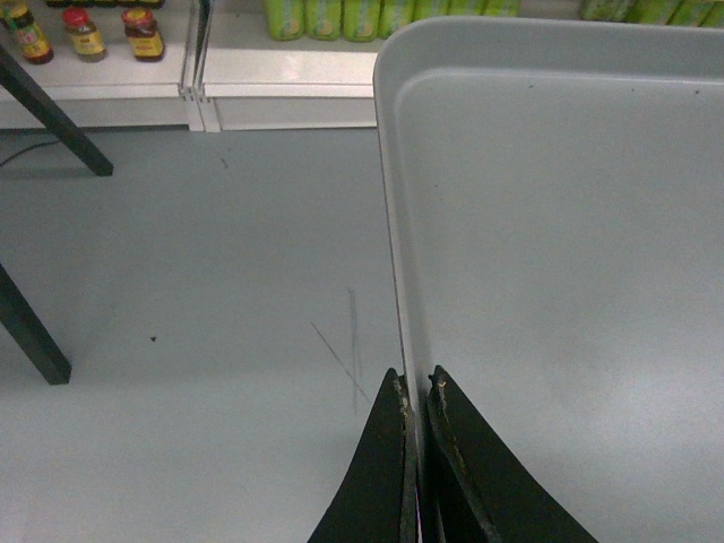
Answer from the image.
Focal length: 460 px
### Is pixel (388, 473) further back in the scene than pixel (568, 472)? (Y/N)
N

### From where this photo was taken, how far away is pixel (257, 34) in inches?
Measured from the camera, pixel (257, 34) is 48.8 inches away.

### Is pixel (567, 234) farther from the camera than pixel (441, 54), or is it the other way around?
Checking pixel (567, 234) against pixel (441, 54), the farther from the camera turns out to be pixel (441, 54).

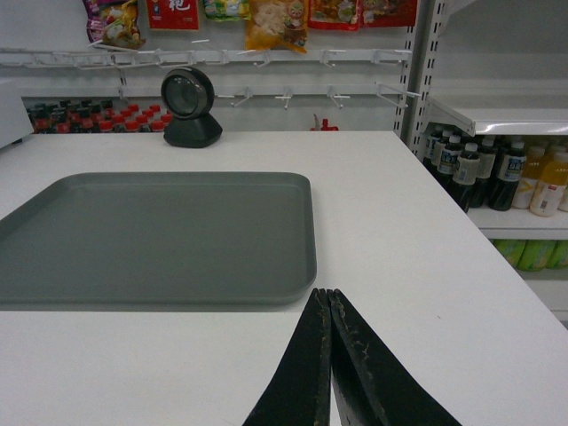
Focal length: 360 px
### Is pixel (423, 52) further back in the scene than pixel (121, 410)? (Y/N)
Y

### From where this photo was taken, how far away is pixel (47, 62) in inches?
Measured from the camera, pixel (47, 62) is 41.6 inches away.

### Is pixel (131, 407) farther from the camera than pixel (288, 295), or is it the other way around?
Checking pixel (131, 407) against pixel (288, 295), the farther from the camera turns out to be pixel (288, 295).

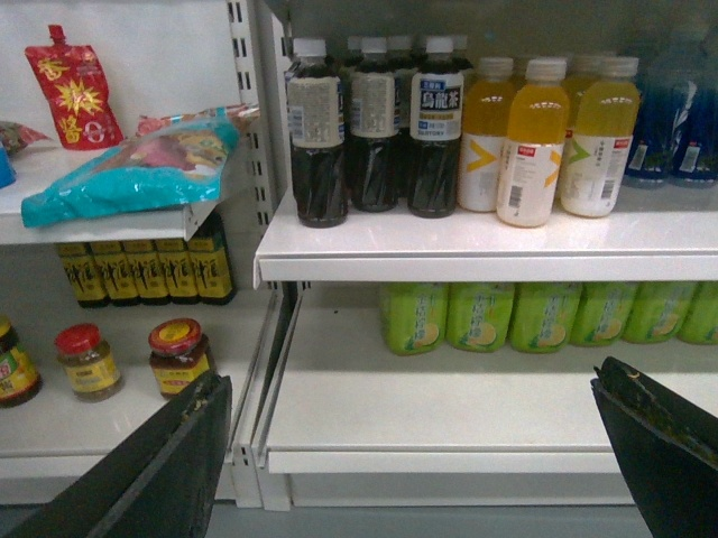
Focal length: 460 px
### Is pixel (309, 61) further back in the scene than pixel (117, 380)? (Y/N)
N

### From where this photo was taken, how far away is pixel (495, 243) in inches?
Measured from the camera, pixel (495, 243) is 20.4 inches away.

### Is pixel (402, 374) farther from the camera than pixel (198, 307), or is it the other way around?
Checking pixel (402, 374) against pixel (198, 307), the farther from the camera turns out to be pixel (198, 307).

